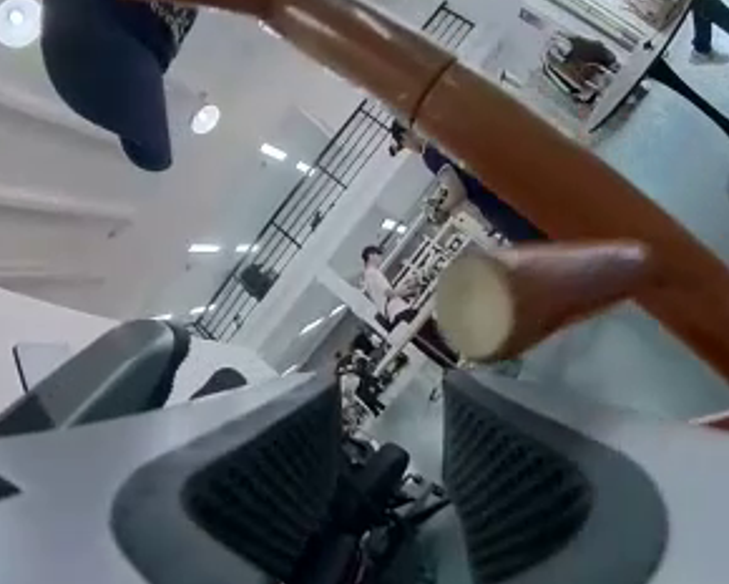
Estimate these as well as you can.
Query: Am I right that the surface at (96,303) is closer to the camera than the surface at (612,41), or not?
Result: no
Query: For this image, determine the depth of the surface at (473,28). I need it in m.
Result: 5.60 m
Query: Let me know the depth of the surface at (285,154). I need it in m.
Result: 7.38 m
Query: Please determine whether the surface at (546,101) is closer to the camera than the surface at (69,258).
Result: yes
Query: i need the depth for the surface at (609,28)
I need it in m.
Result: 3.88 m
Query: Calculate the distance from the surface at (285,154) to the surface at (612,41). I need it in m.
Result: 6.29 m
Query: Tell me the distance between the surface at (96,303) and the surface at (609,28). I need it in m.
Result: 11.17 m
